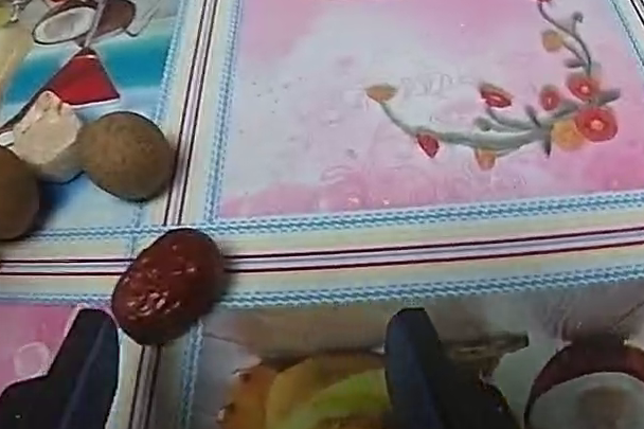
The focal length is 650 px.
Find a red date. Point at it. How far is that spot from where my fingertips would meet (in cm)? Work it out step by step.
Where the fingertips would meet: at (253, 342), depth ≈ 12.9 cm
Red date: at (168, 285), depth ≈ 13.6 cm
Ahead = object depth - fingertip depth = 13.6 - 12.9 = 0.7 cm
Right of the fingertips ≈ -1.8 cm
Down from the fingertips ≈ -1.1 cm
Distance = √(ahead² + right² + down²) = √(0.7² + (-1.8)² + (-1.1)²) = 2.2 cm
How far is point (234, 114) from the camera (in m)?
0.186
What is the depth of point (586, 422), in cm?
11.2
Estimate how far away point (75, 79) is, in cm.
21.1
